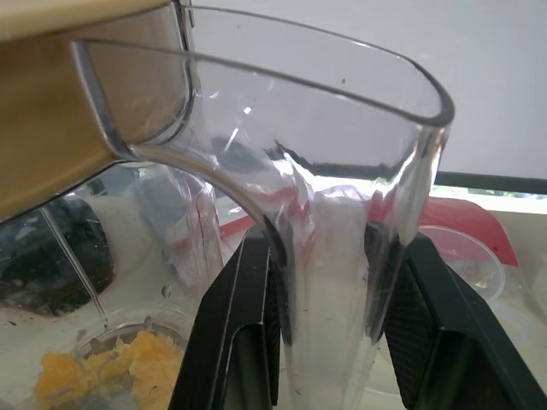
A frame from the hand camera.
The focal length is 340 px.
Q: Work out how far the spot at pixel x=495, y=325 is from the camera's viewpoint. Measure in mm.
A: 62 mm.
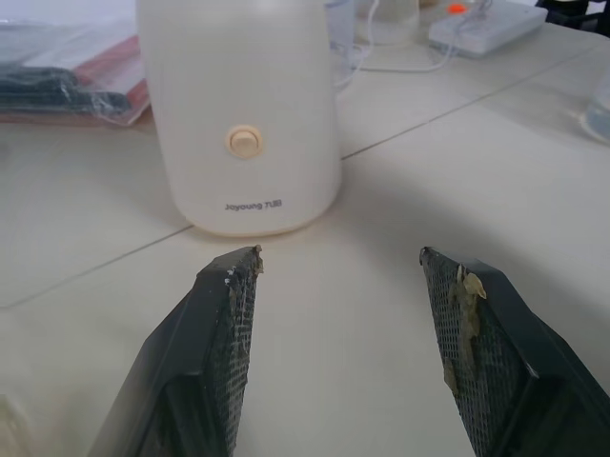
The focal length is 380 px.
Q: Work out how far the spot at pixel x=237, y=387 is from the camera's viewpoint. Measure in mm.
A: 77 mm.
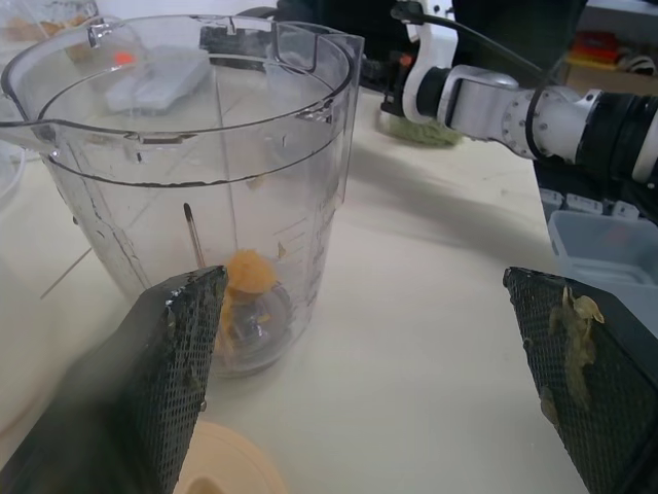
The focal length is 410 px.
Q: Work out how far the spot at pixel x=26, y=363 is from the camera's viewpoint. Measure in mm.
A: 226 mm.
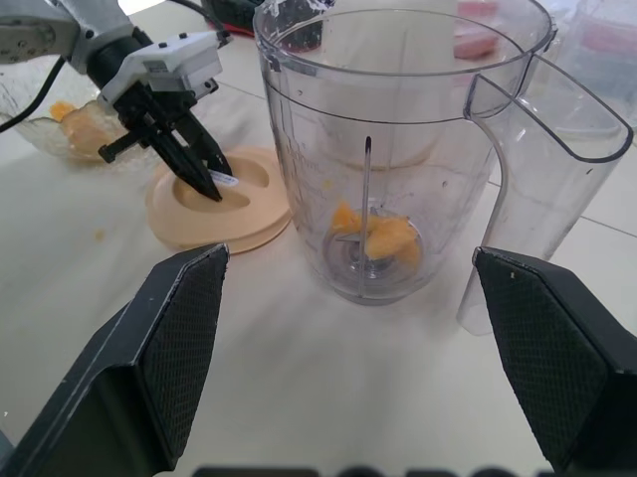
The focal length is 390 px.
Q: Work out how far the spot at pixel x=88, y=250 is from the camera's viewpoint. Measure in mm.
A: 331 mm.
